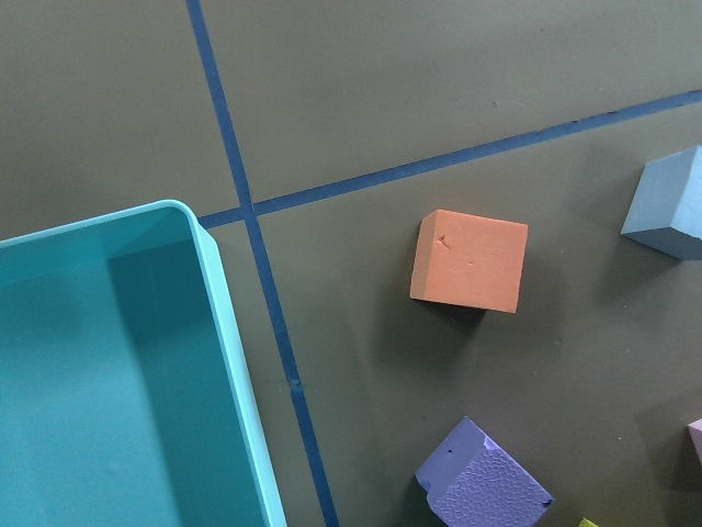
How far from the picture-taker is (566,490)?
396 millimetres

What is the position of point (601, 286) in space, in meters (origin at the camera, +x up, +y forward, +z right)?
(-0.015, 0.403, 0.197)

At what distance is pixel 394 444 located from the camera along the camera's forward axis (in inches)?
15.26

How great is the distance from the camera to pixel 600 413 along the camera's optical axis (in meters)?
0.400

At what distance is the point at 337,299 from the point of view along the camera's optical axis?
0.387 meters

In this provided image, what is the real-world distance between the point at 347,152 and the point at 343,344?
0.146 m

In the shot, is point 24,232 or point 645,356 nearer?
point 24,232

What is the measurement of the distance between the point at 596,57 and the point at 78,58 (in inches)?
15.73

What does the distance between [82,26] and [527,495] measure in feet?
1.499

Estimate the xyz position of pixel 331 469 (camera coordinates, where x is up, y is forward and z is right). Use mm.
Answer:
(-153, 384, -15)

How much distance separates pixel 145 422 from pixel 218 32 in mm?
295

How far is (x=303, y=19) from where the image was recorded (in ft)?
1.281

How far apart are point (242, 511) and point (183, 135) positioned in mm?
282

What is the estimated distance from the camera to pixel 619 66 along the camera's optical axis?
408 mm

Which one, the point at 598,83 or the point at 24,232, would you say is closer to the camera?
the point at 24,232

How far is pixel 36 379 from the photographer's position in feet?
1.206

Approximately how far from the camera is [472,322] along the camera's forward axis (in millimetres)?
394

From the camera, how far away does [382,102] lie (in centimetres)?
39.4

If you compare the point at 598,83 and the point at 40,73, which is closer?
the point at 40,73

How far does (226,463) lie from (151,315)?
0.401 feet

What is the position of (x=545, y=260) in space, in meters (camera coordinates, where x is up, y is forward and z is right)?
(0.004, 0.400, 0.152)
